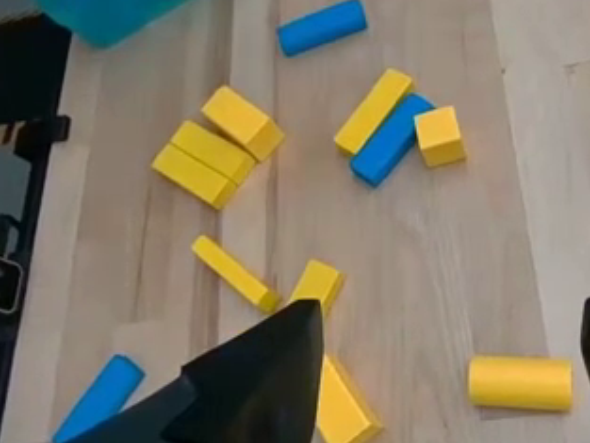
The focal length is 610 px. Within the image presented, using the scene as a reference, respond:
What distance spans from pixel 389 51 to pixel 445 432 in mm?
303

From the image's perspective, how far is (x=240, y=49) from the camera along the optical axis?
567mm

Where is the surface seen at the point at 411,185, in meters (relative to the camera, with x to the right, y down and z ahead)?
(0.088, -0.027, 0.447)

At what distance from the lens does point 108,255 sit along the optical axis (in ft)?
1.751

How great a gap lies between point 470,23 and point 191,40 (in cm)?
26.4

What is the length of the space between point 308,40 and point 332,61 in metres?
0.028

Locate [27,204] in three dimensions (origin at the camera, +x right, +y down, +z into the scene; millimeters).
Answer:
(-236, -15, 594)

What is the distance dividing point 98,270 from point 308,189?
7.39 inches

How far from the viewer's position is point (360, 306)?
42.8 cm

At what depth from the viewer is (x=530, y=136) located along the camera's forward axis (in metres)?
0.424

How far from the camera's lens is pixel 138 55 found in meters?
0.616

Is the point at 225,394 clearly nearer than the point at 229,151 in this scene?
Yes

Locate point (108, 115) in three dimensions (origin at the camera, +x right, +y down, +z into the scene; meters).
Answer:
(-0.169, -0.098, 0.599)

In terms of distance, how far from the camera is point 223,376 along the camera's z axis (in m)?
0.076

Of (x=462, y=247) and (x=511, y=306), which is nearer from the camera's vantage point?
(x=511, y=306)

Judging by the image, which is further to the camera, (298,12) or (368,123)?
(298,12)

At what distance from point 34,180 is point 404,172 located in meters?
0.349

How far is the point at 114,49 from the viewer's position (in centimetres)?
63.2

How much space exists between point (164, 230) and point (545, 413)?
0.325 meters

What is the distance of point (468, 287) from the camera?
0.401 meters

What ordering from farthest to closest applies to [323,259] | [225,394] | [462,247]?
[323,259], [462,247], [225,394]

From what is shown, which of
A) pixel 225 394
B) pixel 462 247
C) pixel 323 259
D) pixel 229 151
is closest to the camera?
pixel 225 394

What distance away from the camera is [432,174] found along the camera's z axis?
0.444m
